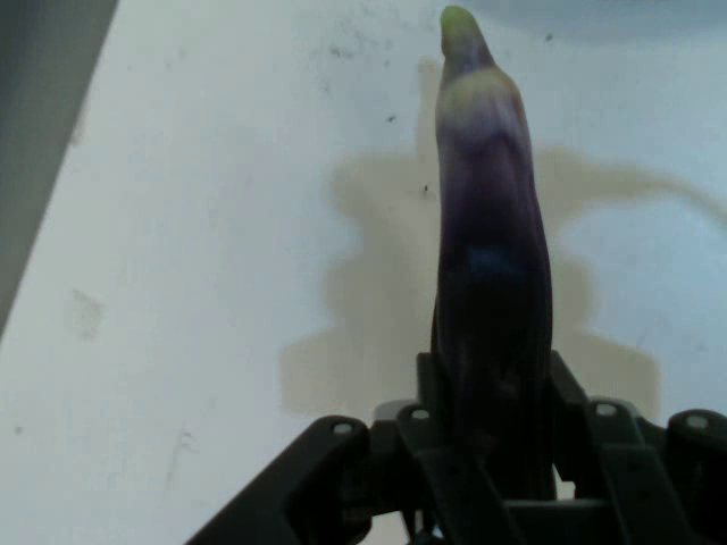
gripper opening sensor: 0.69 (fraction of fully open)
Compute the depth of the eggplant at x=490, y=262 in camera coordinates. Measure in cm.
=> Approx. 16.0 centimetres
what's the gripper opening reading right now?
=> 0.69 of fully open
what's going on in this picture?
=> a black robot gripper is holding a long dark purple eggplant over a whitish surface with some small specks and smudges on it.
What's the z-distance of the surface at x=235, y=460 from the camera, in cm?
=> Approx. 30.7 centimetres
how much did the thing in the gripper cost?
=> i can't tell its price from a photo.
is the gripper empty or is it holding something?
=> it's not empty, there's a dark purple eggplant between its fingers.
